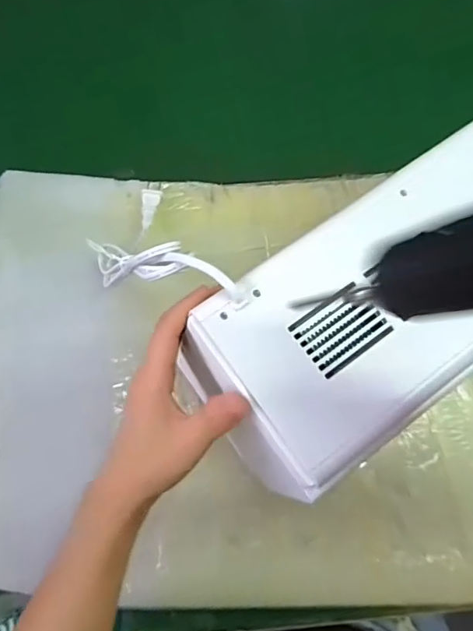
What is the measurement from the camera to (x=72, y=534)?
0.362m

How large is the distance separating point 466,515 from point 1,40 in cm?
80.8

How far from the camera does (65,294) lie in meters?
0.536

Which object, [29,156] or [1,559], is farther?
[29,156]

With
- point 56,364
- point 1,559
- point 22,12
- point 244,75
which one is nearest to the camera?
point 1,559

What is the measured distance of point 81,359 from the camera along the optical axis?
540 mm

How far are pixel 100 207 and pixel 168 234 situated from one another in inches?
3.28

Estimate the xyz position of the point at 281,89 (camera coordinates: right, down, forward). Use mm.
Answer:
(66, -352, 765)

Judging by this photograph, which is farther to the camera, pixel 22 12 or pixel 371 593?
pixel 22 12

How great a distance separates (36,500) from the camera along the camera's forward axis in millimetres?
489

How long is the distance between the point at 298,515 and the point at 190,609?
0.123m

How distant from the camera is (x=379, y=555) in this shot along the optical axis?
50.4 centimetres

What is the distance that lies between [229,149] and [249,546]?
576mm

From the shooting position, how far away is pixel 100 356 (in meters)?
0.549

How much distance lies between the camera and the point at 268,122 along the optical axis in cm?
78.5

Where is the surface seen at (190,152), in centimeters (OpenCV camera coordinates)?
(-7.8, -27.2, 80.5)

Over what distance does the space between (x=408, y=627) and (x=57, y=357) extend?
455 mm

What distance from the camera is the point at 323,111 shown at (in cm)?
76.4

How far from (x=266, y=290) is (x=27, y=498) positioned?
326 mm

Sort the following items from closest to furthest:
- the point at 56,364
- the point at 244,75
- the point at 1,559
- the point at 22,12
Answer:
the point at 1,559 → the point at 56,364 → the point at 22,12 → the point at 244,75

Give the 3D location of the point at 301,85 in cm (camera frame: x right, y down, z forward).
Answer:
(9.5, -35.4, 75.6)

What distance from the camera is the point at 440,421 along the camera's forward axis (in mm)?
554

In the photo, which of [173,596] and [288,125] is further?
[288,125]
